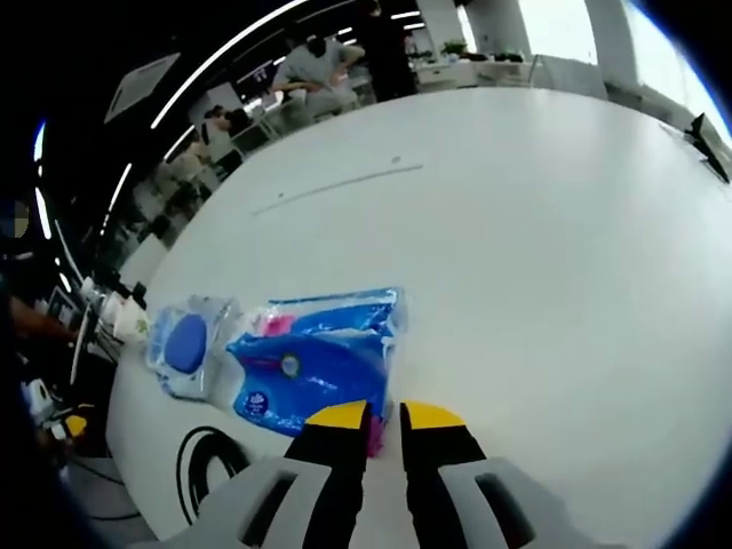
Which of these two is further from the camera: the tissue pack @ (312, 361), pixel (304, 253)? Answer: pixel (304, 253)
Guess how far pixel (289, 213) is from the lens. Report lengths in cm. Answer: ~32.5 cm
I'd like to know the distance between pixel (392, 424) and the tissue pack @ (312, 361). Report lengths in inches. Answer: ~2.4 in
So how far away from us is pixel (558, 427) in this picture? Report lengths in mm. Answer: ~88 mm
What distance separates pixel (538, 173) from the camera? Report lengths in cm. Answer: ~21.2 cm
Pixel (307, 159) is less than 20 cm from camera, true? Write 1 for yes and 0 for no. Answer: 0
